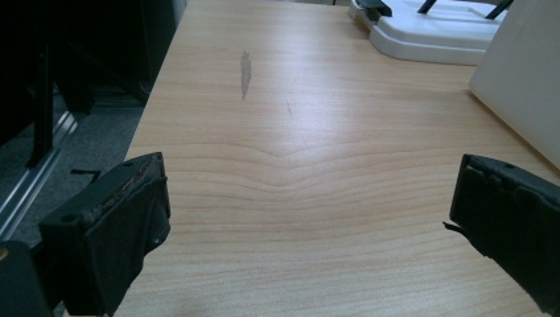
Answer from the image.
Q1. what is distance of the white bin located at <522, 73> to the camera
(in cm) Leave out the unit.
A1. 21.9

Q2. is the white lid located at <428, 32> further away than 70 centimeters from cam
(Y/N)
A2. N

Q3. distance camera the bare wooden table located at <297, 132>
(in cm) Leave out the unit.
A3. 20.1

Q4. Of the point at <181, 41> and the point at <338, 204>, is the latter farther from the camera? (Y/N)
A4. N

Q5. What is the depth value of the point at <296, 45>? (in cm) Leave out the unit.
A5. 31.9

Q6. Distance of the point at <497, 279> from the lens? (in cm) Leave out the unit.
A6. 13.4

